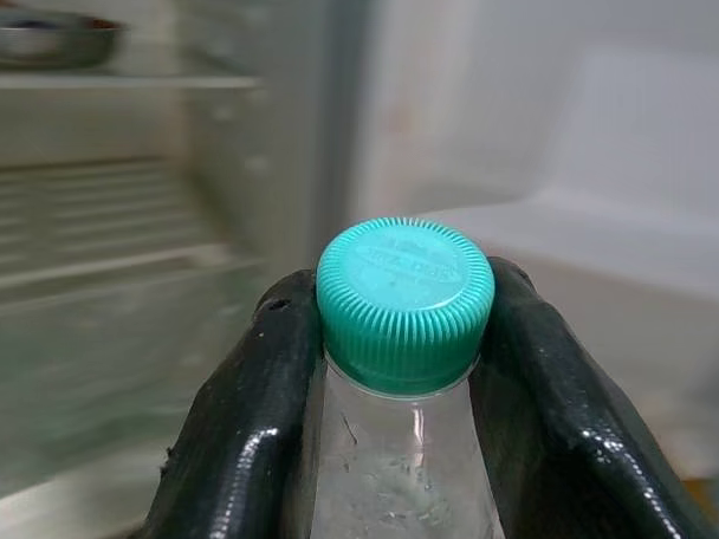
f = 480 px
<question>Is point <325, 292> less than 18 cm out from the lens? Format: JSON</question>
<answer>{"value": true}</answer>
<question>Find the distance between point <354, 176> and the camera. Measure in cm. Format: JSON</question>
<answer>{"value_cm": 29.8}</answer>
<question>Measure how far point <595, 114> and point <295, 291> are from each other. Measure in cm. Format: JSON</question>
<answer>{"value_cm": 24.9}</answer>
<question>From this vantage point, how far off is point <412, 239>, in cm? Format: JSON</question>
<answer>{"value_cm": 9.2}</answer>
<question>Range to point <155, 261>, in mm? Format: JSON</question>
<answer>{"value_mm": 471}</answer>
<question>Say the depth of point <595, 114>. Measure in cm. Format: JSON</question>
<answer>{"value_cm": 26.7}</answer>
